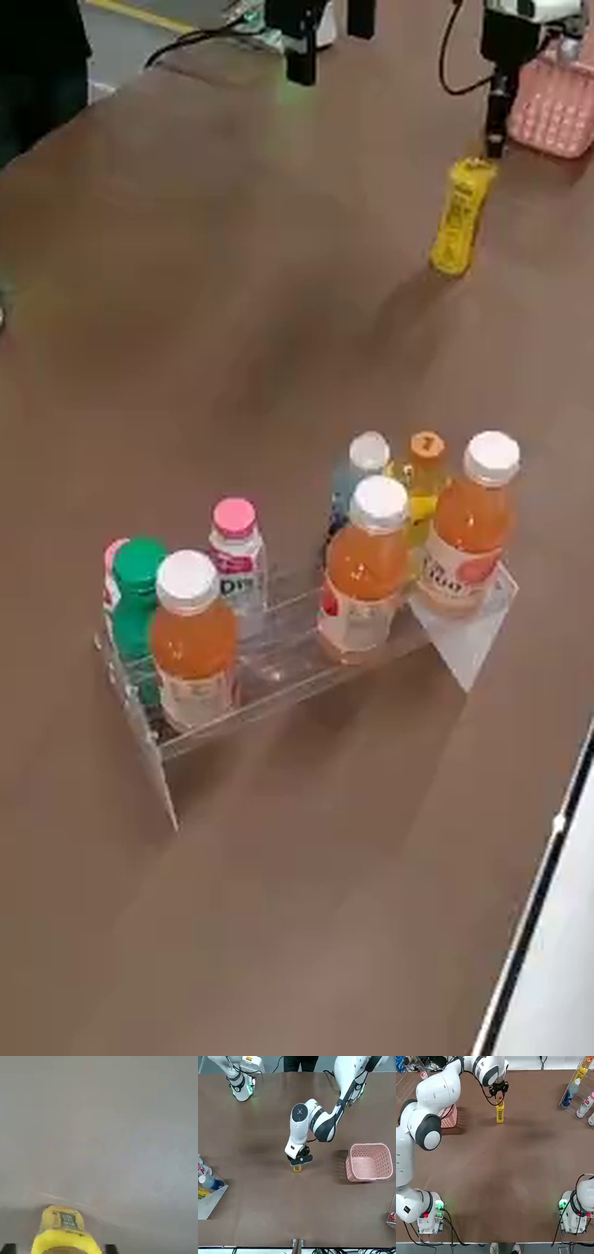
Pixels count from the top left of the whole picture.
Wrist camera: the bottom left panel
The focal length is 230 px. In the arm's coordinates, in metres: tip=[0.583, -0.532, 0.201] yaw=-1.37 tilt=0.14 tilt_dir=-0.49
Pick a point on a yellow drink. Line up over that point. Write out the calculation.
Yellow drink: at (63, 1249)
Where the gripper would land: (60, 1247)
Error right in the image ≈ 0.002 m
Error up in the image ≈ -0.001 m
Image right, in the arm's axes = (cos(yaw), sin(yaw)) = (cos(-1.37), sin(-1.37)) = (0.199, -0.980)
Image up, in the arm's axes = (-sin(yaw), cos(yaw)) = (0.980, 0.199)
Move = error right × image right + error up × image up = 0.002 × (0.199, -0.980) + (-0.001) × (0.980, 0.199) = (-0.001, -0.002) m
Target = tip + move = (0.583, -0.532) + (-0.001, -0.002) = (0.582, -0.534) m
Length of the move = √((-0.001)² + (-0.002)²) = 0.002 m
Lined up to begin with (within 0.02 m)? 0.002 < 0.02, so yes
